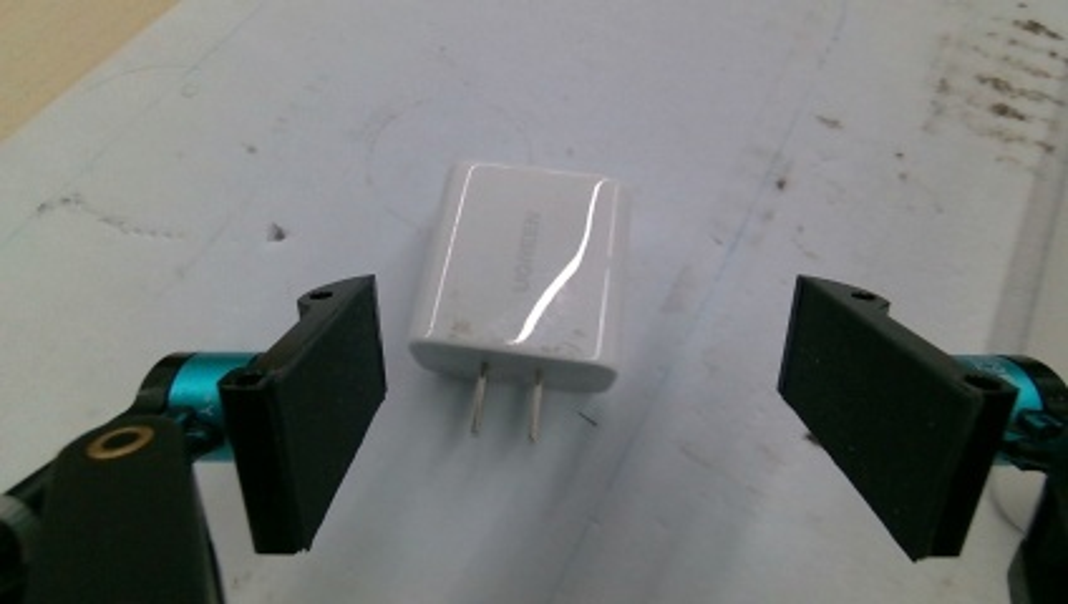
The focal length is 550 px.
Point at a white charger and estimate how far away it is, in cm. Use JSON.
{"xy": [520, 293], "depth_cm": 11.9}
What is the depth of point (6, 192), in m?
0.158
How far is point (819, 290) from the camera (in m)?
0.095
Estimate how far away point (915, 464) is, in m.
0.074
